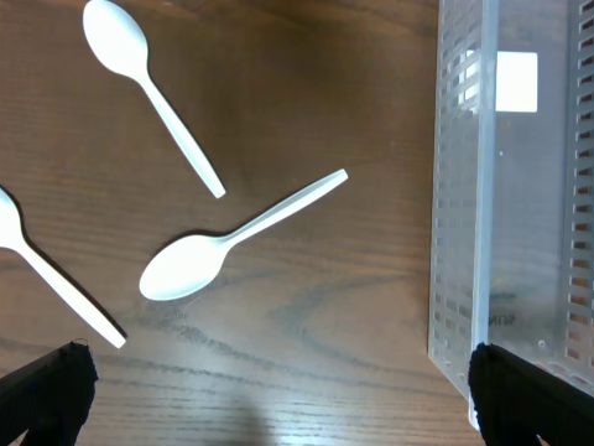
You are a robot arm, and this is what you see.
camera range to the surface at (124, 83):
28 centimeters
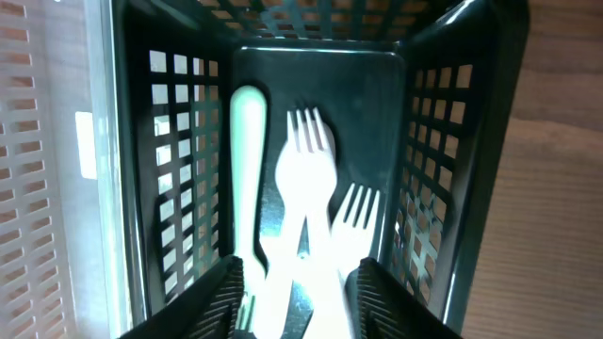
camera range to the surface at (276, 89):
18 centimeters
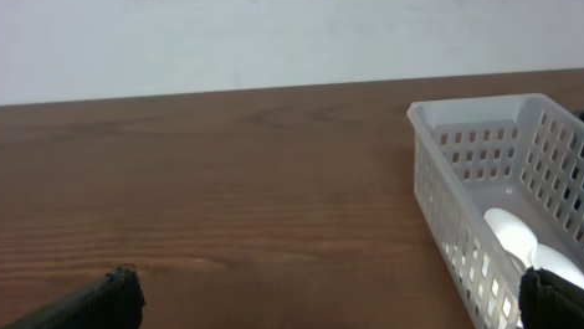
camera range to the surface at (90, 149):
50 centimeters
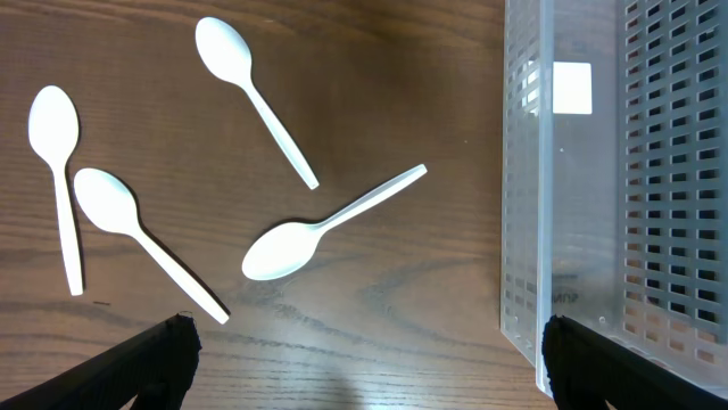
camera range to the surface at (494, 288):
31 centimeters
